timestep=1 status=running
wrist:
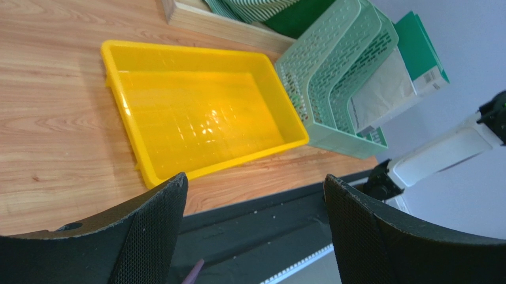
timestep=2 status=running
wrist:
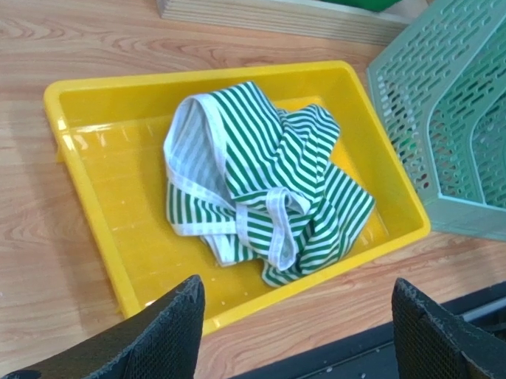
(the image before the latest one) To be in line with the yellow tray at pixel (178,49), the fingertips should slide 146 mm to the left.
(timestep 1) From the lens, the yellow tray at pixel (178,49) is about 471 mm away.
